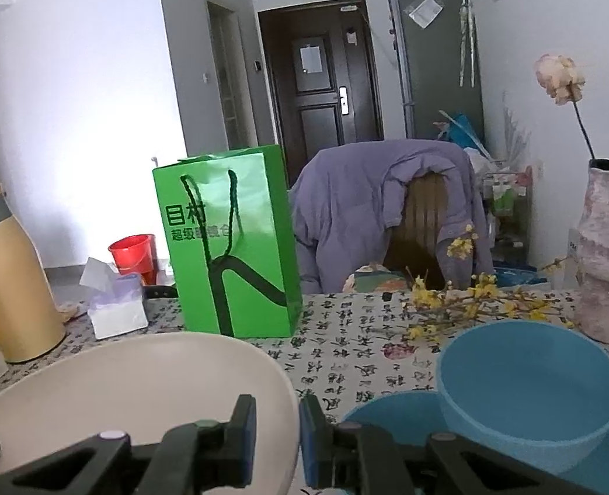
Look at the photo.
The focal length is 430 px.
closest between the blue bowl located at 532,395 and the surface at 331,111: blue bowl located at 532,395
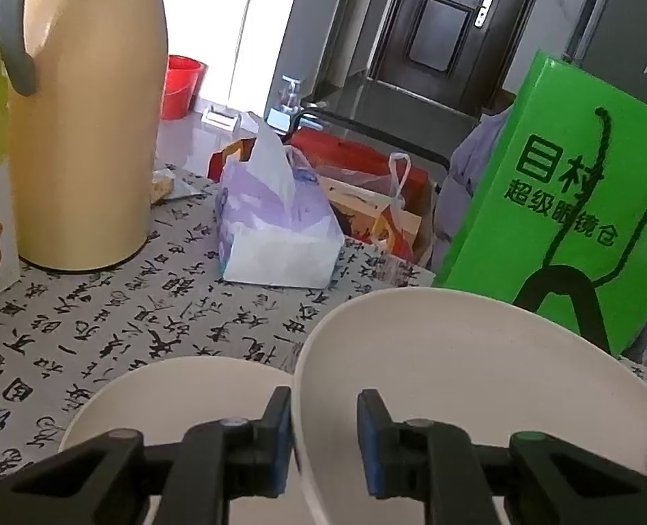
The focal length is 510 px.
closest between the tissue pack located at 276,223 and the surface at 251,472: surface at 251,472
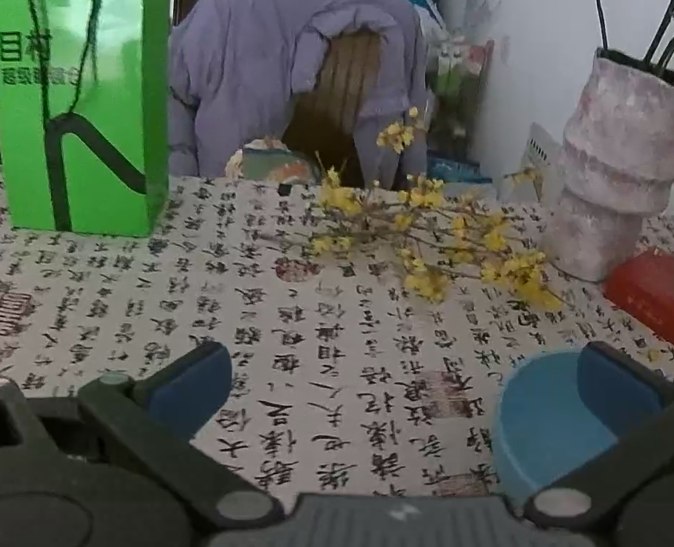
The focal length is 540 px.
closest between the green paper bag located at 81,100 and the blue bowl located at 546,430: blue bowl
